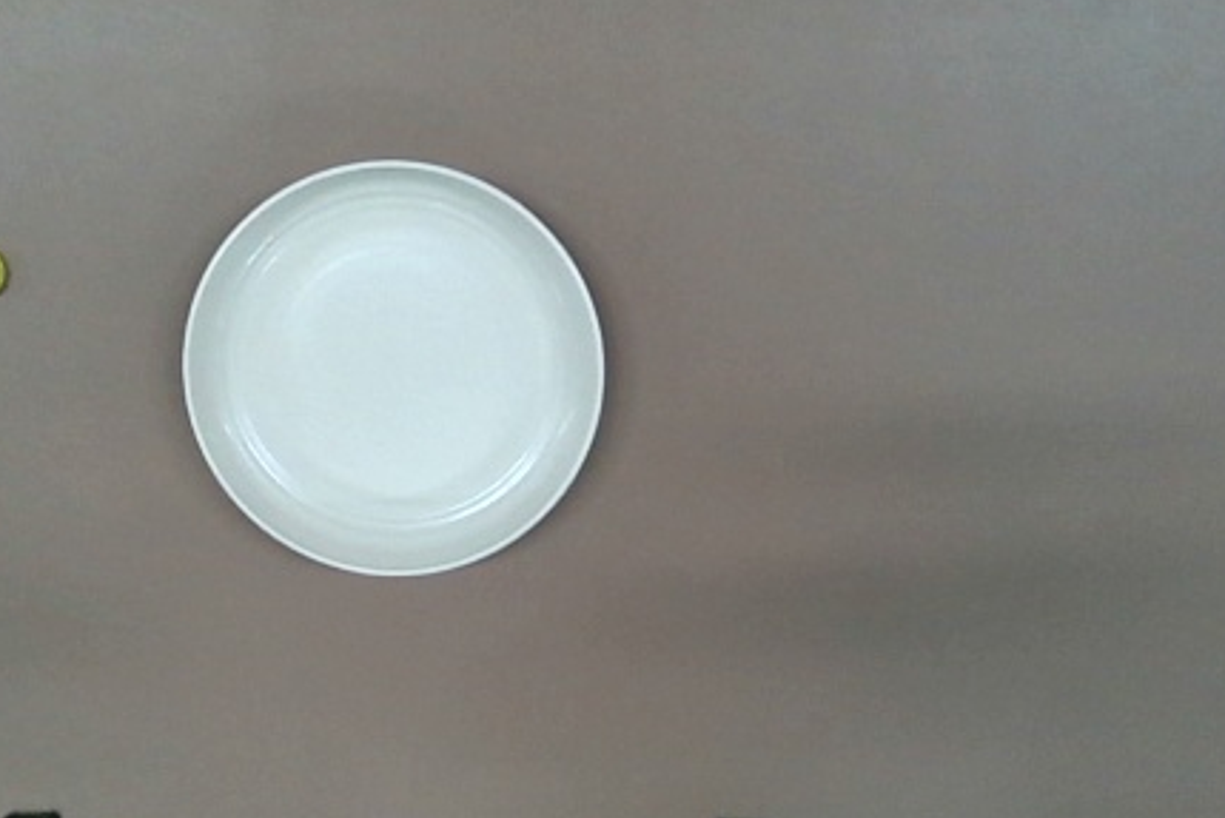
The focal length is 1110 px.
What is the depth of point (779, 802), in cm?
59.9
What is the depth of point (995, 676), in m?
0.579
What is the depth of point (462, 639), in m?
0.579
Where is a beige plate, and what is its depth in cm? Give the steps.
Pixel: (391, 366)
Endpoints: (183, 367), (605, 367)
Size in the image = 605 - 183 = 422 px
Actual size: about 19.9 cm
Distance = focal length * actual size / size in the image = 1110 * 19.9 / 422 = 52.3 cm
